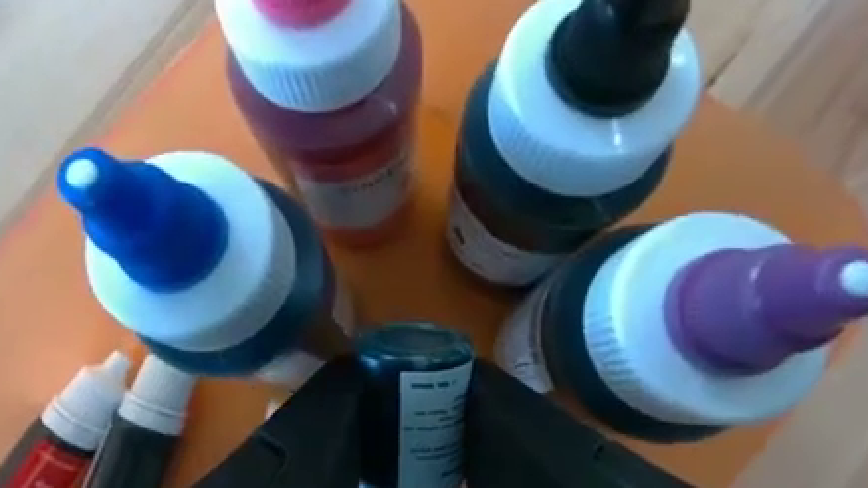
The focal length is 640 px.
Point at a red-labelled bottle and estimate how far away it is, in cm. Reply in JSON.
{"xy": [322, 32], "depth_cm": 8.5}
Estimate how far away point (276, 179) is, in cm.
18.2
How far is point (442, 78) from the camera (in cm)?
18.4
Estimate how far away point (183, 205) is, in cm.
7.3
